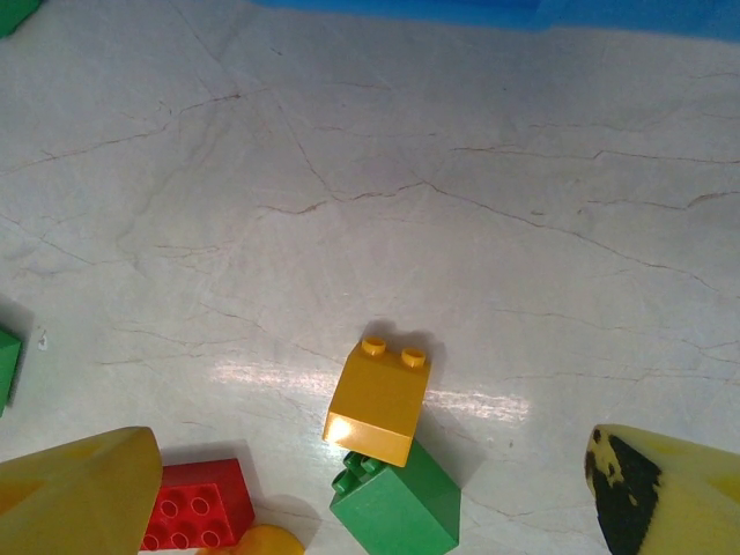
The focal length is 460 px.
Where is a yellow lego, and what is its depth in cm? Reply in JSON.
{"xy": [379, 399], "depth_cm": 16.6}
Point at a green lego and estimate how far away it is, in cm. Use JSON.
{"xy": [399, 503], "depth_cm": 16.3}
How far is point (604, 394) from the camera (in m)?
0.17
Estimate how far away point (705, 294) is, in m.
0.16
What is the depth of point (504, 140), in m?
0.16
